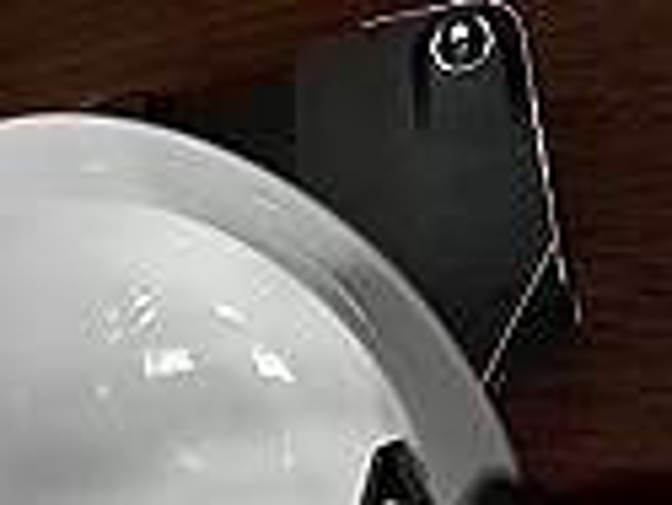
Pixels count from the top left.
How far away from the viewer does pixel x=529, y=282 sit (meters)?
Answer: Approximately 0.372 meters.
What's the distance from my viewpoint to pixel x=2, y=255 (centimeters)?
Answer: Roughly 14.9 centimeters.
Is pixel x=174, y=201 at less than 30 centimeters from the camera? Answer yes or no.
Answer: yes
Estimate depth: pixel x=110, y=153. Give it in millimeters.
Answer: About 129 millimeters from the camera.
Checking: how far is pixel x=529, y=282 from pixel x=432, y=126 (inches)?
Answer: They're about 6.3 inches apart.
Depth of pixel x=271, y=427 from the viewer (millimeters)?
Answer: It's roughly 147 millimeters from the lens.
